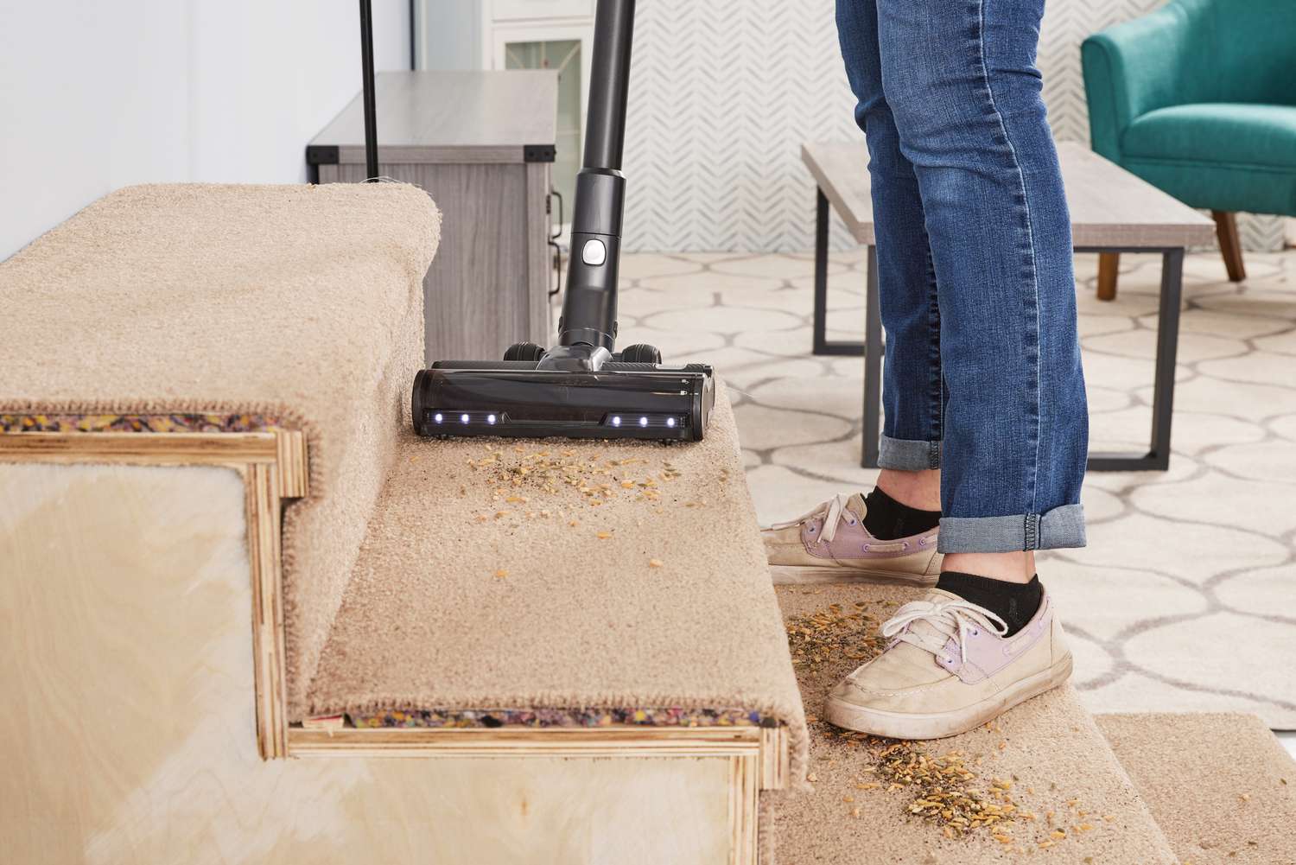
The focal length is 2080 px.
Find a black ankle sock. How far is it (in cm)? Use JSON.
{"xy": [997, 595], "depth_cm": 185.5}
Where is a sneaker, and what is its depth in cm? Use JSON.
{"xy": [949, 670], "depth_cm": 181.4}
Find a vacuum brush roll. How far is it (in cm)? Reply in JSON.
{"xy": [564, 401], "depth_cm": 190.1}
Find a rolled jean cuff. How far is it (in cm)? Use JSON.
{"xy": [1013, 532], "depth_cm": 182.6}
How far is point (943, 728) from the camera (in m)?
1.806
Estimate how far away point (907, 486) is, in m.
2.122
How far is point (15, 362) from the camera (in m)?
1.476
